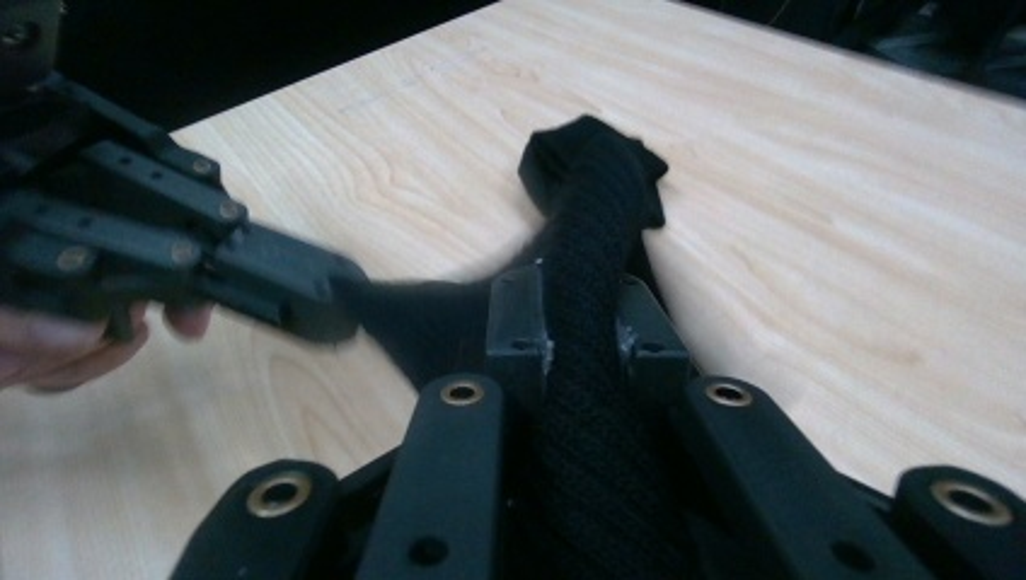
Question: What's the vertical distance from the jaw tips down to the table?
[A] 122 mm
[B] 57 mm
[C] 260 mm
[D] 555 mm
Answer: A

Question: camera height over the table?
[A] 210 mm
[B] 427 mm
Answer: A

